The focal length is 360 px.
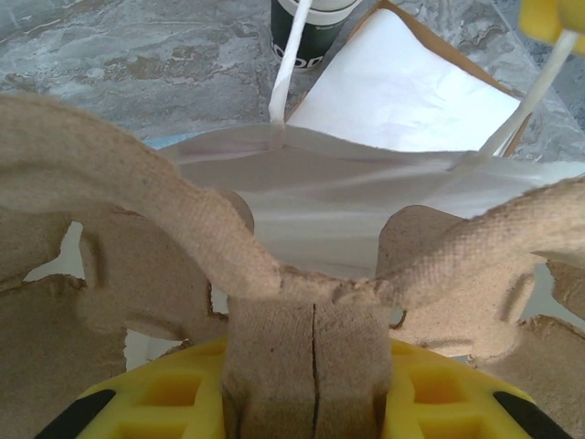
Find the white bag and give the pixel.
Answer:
(366, 183)

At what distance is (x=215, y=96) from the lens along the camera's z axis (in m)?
0.386

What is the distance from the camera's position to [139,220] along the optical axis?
81 mm

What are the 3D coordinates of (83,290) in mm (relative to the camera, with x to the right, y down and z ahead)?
(-57, 19, 95)

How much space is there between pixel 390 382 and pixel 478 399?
0.015 meters

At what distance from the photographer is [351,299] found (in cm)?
6.5

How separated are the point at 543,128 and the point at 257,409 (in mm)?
538

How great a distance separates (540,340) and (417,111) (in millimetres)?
324

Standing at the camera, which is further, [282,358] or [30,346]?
[30,346]

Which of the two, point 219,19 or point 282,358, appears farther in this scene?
point 219,19

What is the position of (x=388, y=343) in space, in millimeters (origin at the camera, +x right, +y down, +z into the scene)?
(17, 23, 66)

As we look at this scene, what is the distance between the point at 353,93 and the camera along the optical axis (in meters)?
0.373

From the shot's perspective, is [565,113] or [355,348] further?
[565,113]

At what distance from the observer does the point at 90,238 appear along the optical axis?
0.086 meters

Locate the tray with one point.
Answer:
[136, 210]

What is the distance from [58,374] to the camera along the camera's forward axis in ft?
0.311

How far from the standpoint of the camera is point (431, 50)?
39.7cm

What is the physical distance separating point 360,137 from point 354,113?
0.087 ft

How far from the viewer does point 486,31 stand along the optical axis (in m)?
0.472
